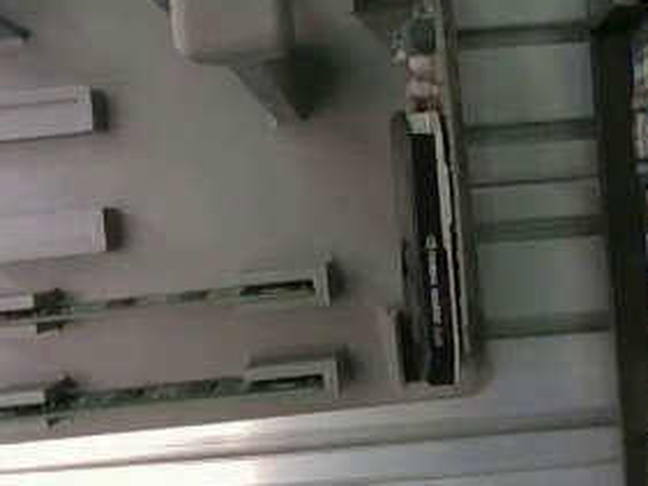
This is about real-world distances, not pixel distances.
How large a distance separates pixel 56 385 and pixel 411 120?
0.579 ft

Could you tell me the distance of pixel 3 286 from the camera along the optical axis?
1.220 ft

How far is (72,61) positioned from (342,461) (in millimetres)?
194

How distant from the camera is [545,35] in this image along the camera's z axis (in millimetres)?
366

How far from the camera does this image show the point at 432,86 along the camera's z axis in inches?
11.70

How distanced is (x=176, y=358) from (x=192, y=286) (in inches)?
1.15

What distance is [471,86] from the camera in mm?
369

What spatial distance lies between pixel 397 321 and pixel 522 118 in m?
0.10

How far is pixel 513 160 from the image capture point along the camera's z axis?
14.48 inches

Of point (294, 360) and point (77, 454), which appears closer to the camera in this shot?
point (294, 360)

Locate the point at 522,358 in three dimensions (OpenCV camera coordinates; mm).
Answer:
(82, 47, 367)

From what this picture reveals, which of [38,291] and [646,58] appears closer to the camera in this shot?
[646,58]

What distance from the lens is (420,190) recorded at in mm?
288

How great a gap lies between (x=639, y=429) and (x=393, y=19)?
189 mm

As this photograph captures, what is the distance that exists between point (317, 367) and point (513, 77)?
14.2 cm

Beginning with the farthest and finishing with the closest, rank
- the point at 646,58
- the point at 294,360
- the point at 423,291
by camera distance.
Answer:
the point at 294,360 > the point at 646,58 > the point at 423,291

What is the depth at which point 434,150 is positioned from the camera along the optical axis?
288 mm

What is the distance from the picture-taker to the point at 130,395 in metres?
0.36

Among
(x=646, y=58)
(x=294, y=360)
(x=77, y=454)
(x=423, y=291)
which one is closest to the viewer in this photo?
(x=423, y=291)

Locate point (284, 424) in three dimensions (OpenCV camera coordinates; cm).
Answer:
(-1.5, 7.5, 37.6)

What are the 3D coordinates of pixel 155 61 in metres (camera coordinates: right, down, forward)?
(-0.065, -0.072, 0.367)

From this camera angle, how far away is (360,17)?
360 mm

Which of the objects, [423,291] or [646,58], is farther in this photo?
[646,58]
